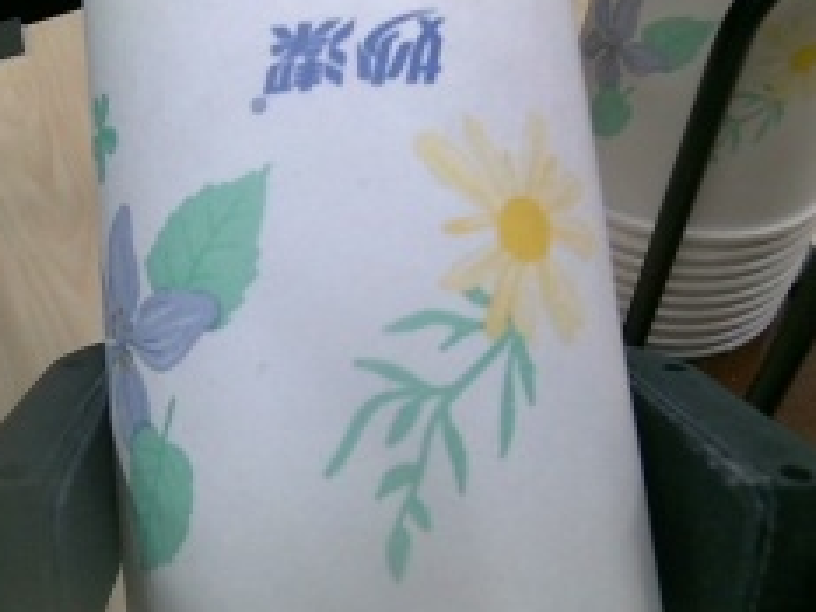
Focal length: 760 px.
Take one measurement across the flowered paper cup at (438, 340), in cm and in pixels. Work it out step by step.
True size ≈ 4.3 cm
Endpoints: (111, 356), (618, 332)
Size in the image = √((618 − 111)² + (356 − 332)²) = 508 px
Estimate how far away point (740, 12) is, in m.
0.13
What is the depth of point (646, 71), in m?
0.16
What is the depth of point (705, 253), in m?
0.18
